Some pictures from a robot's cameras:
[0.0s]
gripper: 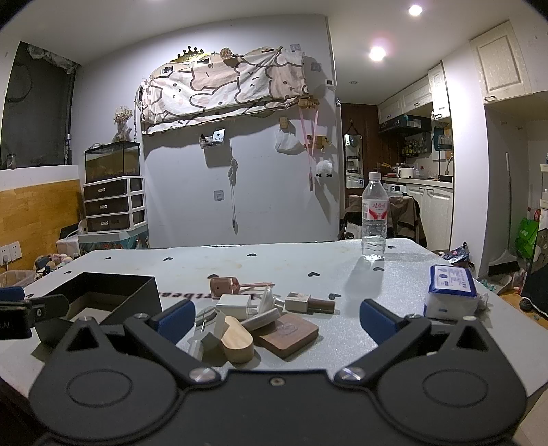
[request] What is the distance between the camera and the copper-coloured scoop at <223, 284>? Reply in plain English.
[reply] Estimated at 18.6 in.
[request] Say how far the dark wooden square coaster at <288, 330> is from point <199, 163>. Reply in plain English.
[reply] They're about 47.4 in apart.
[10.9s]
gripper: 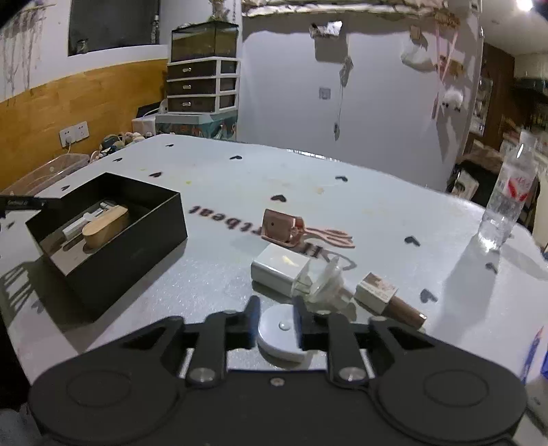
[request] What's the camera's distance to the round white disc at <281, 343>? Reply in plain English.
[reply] Its depth is about 8.0 in.
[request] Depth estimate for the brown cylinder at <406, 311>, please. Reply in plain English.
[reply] 9.1 in, roughly.
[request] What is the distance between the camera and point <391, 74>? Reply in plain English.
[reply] Its depth is about 33.1 in.
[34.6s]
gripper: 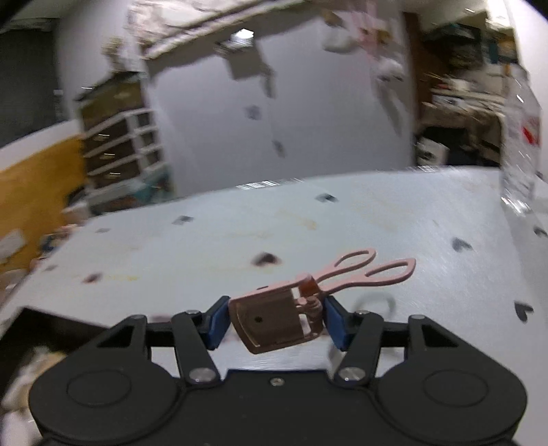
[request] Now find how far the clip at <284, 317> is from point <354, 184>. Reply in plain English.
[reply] 14.2 in
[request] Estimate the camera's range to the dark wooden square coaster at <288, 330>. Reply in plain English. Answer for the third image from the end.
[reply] Approximately 13.2 in.
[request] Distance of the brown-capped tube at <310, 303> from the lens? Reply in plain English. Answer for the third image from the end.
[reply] About 16.2 in from the camera.
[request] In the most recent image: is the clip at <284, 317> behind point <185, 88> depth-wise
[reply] Nope.
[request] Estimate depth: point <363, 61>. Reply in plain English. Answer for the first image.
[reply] I'd estimate 68.5 in.
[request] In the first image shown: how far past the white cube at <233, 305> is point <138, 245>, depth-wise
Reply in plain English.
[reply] Around 34.9 in deeper.
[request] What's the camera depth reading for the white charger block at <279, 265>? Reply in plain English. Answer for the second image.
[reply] It's about 10.3 in away.
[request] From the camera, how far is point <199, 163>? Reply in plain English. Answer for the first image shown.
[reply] Somewhere near 51.7 in.
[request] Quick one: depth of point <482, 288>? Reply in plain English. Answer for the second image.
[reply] Depth: 10.8 in.
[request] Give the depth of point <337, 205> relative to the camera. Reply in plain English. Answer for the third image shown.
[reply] It's roughly 14.7 in from the lens.
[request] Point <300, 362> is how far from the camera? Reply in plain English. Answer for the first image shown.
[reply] Depth: 11.4 in.
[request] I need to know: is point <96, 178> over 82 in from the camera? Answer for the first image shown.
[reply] Nope.
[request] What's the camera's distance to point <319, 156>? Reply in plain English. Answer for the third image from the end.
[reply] 50.5 in.
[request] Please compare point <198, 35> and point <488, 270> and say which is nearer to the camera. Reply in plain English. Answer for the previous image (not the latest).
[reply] Should be point <488, 270>.
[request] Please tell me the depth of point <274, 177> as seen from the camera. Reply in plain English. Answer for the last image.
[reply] Close to 42.8 in.
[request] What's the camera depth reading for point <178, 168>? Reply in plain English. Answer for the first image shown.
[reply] Approximately 51.9 in.
